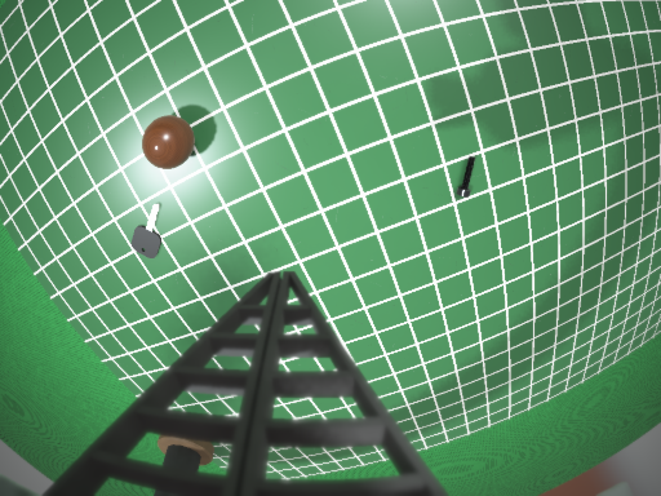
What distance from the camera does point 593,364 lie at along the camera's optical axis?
39.5 cm

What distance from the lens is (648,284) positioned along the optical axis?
328mm

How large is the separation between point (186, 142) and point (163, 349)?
0.793 ft

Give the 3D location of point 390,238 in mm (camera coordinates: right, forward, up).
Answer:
(51, 281, 8)

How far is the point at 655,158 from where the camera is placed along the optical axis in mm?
245

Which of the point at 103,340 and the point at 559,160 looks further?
the point at 103,340

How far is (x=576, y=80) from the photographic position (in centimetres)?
21.5

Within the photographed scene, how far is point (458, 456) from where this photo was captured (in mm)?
1806

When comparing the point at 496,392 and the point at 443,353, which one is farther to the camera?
the point at 496,392

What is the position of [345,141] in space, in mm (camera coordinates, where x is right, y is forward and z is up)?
(11, 242, 79)

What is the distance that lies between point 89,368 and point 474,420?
68.71 inches

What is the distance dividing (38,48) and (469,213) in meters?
0.419

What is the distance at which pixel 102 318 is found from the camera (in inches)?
12.38

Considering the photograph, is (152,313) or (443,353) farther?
(443,353)

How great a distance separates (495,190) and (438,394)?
265 mm

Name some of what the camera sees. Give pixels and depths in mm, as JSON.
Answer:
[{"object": "bolt", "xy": [466, 180], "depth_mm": 251}, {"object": "key", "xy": [147, 237], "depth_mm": 269}, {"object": "ball", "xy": [168, 142], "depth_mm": 200}]

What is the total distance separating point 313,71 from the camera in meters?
0.217

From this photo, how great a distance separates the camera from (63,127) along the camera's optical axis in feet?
0.717
